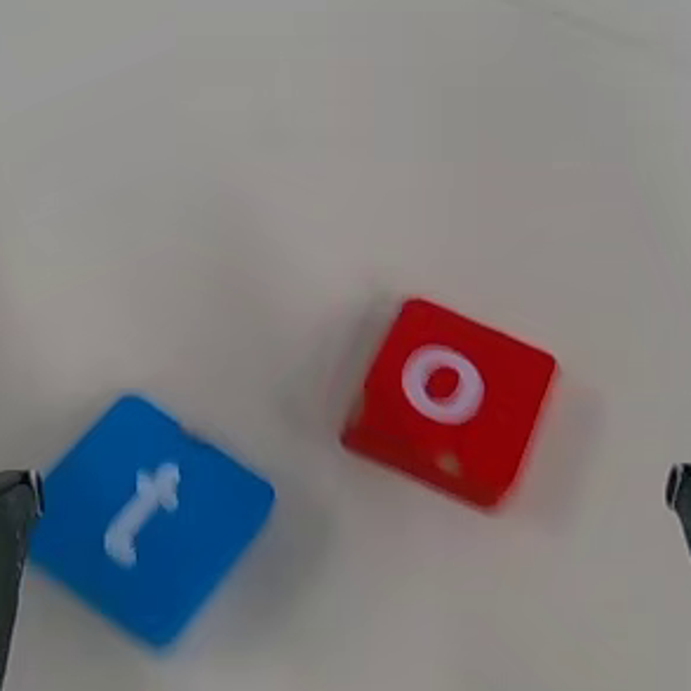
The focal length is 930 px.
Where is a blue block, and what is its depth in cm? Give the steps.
Location: (151, 508)
Opposite edges: (65, 456), (222, 576)
Size in the image = sqrt((222 - 65)**2 + (576 - 456)**2) = 198 px
True size ~ 3.5 cm
Distance = focal length * true size / size in the image = 930 * 3.5 / 198 = 16.4 cm
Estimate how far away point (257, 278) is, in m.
0.192
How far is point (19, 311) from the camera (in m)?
0.183
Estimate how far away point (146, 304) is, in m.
0.186
